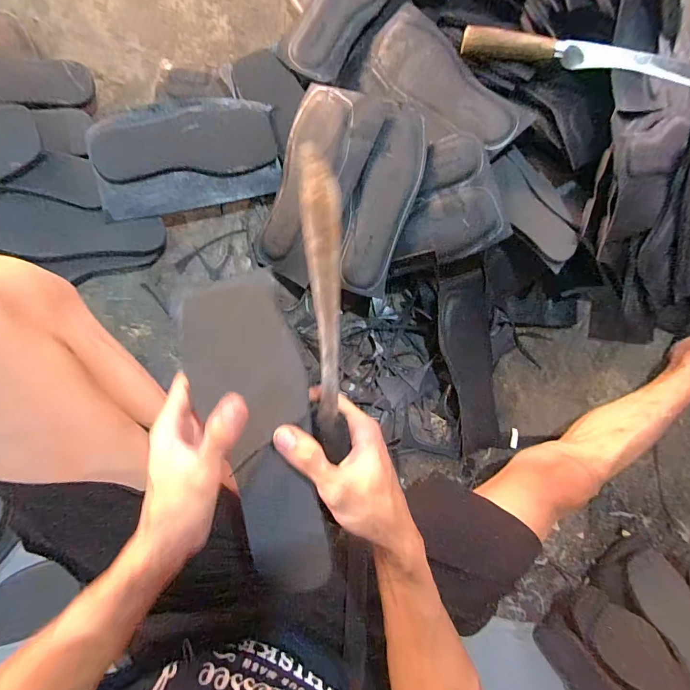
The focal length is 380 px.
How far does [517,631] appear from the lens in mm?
675

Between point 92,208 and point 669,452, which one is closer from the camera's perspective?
point 92,208

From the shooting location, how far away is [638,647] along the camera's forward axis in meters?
0.65

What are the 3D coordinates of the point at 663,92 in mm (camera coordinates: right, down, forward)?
(490, -384, 624)

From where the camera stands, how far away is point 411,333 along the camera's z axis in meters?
0.68

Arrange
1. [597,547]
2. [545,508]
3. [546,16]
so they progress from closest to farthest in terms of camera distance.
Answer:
[545,508] → [546,16] → [597,547]

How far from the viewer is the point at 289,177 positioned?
61.8 centimetres

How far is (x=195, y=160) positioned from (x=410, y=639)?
661mm

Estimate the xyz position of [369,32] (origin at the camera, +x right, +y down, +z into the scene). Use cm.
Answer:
(3.7, -48.2, 62.5)

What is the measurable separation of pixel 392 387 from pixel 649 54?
594mm

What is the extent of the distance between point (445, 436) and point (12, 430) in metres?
0.56

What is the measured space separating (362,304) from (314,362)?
13.0cm

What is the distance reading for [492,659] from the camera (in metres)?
0.67

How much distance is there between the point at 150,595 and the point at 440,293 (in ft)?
1.76

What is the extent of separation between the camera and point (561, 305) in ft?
2.36

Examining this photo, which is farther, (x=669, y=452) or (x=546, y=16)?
(x=669, y=452)

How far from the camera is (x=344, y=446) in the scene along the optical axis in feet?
1.01

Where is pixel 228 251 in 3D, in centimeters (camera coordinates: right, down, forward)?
(-19.3, -15.1, 63.9)

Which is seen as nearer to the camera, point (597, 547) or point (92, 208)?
point (92, 208)

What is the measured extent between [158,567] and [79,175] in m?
0.55

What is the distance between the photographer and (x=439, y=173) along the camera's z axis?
587 millimetres

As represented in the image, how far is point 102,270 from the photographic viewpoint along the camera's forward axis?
58.7 centimetres

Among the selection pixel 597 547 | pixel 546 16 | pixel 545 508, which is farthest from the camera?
pixel 597 547
